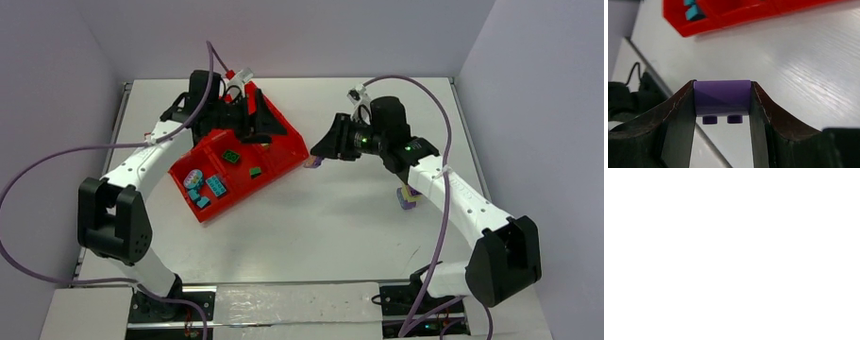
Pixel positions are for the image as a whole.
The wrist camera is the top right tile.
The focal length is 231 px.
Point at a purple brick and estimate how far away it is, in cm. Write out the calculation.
Location: (722, 100)
Edges: (722, 81), (722, 116)
Apparent size = 116 − 81 = 35 px
Real size ≈ 2.0 cm
Distance = focal length × real size ÷ apparent size = 231 × 2.0 ÷ 35 = 13.2 cm
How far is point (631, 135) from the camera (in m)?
0.062
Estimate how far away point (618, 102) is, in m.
0.501
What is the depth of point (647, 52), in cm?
67.4
